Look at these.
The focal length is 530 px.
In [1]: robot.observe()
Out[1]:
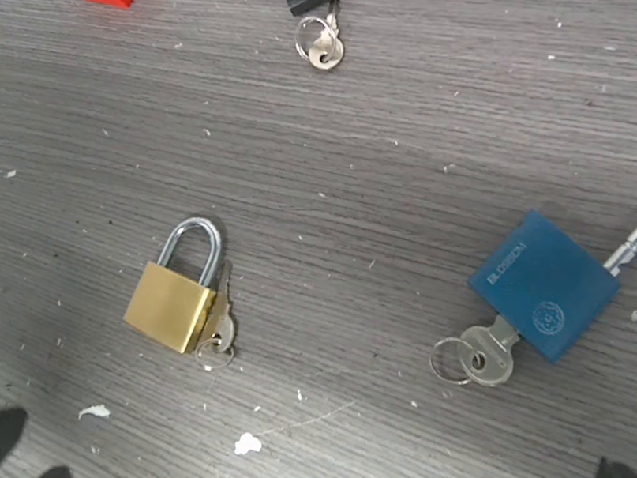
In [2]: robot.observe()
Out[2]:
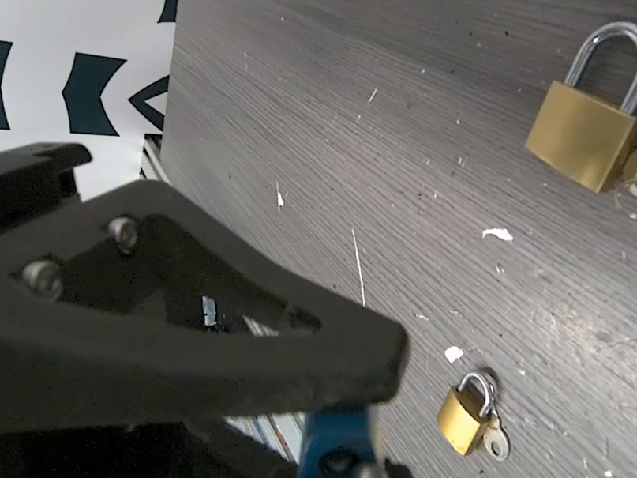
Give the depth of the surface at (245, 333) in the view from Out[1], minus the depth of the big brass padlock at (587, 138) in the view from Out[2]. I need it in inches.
1.9 inches
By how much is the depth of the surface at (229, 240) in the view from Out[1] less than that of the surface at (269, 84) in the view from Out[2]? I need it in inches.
6.7 inches
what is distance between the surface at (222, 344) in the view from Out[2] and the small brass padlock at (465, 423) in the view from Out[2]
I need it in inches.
7.2 inches
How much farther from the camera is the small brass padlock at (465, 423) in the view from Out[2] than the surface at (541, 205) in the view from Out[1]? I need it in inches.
1.6 inches
